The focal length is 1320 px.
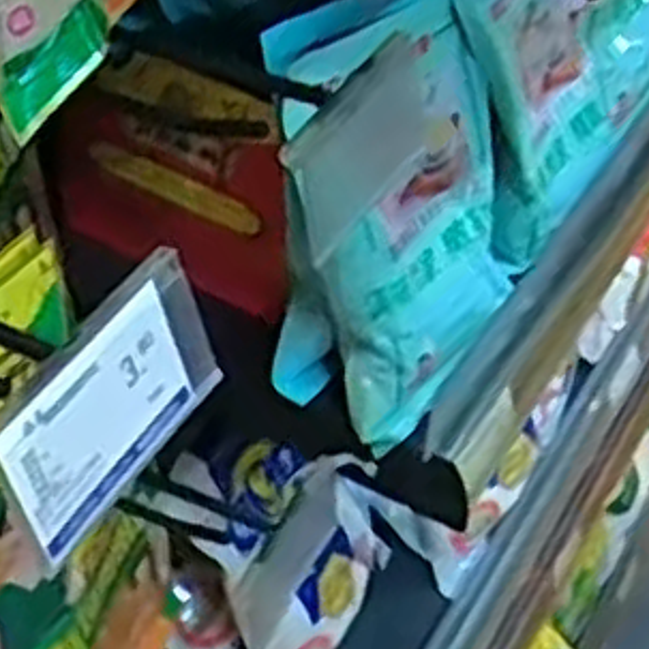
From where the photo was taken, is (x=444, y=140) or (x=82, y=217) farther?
(x=82, y=217)

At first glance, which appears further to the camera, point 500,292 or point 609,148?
point 609,148

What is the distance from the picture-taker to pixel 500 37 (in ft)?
2.012

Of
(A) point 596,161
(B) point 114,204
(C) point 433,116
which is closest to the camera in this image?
(C) point 433,116

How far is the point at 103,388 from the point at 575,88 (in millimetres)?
436

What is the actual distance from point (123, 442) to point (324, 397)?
27.4 cm

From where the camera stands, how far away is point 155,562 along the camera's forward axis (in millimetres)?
697

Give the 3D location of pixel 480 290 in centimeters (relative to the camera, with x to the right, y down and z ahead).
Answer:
(7.4, -1.6, 62.4)

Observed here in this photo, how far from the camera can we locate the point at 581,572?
1.502 metres

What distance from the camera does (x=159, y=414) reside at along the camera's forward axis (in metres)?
0.348

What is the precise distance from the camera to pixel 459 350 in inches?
24.03

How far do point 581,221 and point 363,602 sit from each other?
0.281 m

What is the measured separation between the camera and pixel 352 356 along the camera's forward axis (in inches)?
22.96

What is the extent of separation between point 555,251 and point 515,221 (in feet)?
0.160

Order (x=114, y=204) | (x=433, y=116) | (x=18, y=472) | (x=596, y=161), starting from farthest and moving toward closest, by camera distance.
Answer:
(x=596, y=161), (x=114, y=204), (x=433, y=116), (x=18, y=472)

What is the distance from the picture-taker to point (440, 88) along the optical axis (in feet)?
1.940

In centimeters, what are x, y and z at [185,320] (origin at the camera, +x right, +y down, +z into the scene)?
(-3.7, -0.1, 35.4)

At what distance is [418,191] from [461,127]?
0.045m

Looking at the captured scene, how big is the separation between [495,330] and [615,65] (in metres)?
0.226

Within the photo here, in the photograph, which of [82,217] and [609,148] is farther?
[609,148]

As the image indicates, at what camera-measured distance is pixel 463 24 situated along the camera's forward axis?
0.597 metres

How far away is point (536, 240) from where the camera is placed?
67.5 centimetres

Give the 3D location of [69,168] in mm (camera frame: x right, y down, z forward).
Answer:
(-127, -78, 661)
